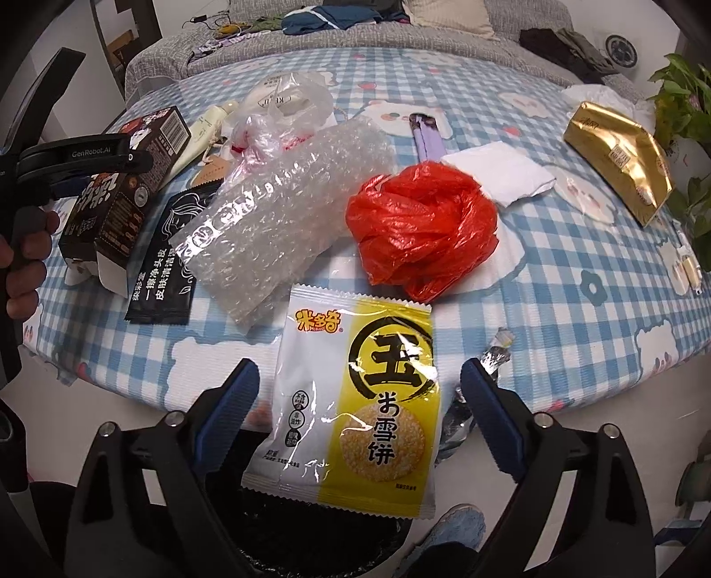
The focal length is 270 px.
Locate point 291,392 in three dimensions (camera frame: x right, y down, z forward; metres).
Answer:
(-0.034, 0.049, 0.120)

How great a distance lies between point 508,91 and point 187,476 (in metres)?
0.52

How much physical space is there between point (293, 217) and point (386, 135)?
14.9cm

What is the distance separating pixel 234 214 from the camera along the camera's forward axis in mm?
120

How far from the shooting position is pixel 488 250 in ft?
0.43

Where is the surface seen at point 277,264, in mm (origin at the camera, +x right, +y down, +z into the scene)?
(-41, -12, 129)

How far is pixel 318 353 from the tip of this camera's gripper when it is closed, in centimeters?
2.3

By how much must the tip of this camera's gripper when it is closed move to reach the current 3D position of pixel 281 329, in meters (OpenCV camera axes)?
(-0.046, -0.015, 0.014)

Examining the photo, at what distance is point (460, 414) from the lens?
12.0 centimetres

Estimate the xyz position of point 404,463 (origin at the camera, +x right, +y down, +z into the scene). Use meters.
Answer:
(0.019, 0.078, 0.104)

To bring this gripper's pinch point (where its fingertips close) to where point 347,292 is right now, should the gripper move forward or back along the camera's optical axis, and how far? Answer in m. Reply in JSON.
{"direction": "forward", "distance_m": 0.024}

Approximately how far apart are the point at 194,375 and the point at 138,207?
0.483 feet

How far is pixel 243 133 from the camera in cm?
14.9

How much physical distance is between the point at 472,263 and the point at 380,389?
0.238ft

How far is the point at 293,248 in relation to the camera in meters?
0.13

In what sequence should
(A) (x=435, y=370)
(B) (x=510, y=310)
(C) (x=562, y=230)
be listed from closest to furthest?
1. (A) (x=435, y=370)
2. (B) (x=510, y=310)
3. (C) (x=562, y=230)

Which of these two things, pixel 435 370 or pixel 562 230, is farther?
pixel 562 230

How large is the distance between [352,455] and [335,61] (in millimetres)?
503

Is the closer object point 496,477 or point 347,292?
point 347,292

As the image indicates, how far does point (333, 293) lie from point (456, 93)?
1.058 feet

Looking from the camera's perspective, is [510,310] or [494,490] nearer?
[510,310]

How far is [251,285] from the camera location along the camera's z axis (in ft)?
0.41

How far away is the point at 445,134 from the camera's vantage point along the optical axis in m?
0.22

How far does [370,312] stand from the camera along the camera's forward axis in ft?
0.44

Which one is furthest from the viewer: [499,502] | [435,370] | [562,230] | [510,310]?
[499,502]

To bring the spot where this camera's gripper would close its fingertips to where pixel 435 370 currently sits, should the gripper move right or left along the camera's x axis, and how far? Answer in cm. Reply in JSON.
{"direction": "right", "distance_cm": 3.2}

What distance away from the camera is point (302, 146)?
0.14 metres
